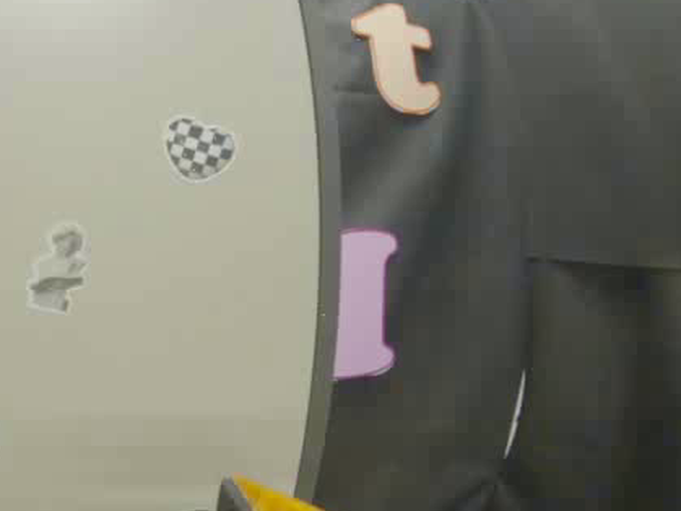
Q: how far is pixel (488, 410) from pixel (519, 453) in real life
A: Somewhere around 15.0 cm.
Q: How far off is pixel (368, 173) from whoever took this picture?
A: Close to 76.9 cm.
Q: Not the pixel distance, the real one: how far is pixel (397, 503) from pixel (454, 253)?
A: Somewhere around 47.9 cm.
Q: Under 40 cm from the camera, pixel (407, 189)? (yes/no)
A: no
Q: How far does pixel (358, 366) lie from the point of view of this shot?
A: Estimated at 78.3 cm.
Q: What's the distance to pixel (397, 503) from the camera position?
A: About 84.7 cm.
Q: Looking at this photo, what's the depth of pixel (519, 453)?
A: That's 93.8 cm.
